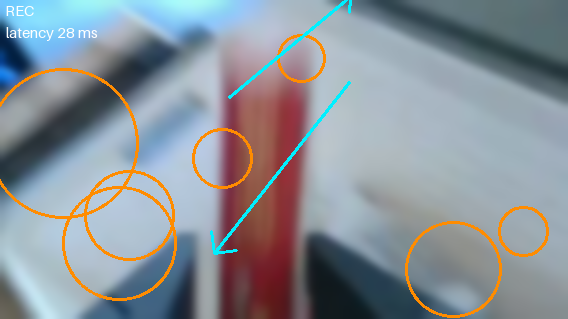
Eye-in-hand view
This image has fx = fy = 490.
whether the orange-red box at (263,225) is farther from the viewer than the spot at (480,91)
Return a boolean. False
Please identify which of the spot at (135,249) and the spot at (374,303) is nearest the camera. spot at (374,303)
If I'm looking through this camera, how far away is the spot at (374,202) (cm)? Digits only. 51.9
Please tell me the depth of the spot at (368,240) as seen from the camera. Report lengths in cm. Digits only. 49.1
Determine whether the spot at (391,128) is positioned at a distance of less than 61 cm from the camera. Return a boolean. True
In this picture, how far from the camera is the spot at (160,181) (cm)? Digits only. 40.7
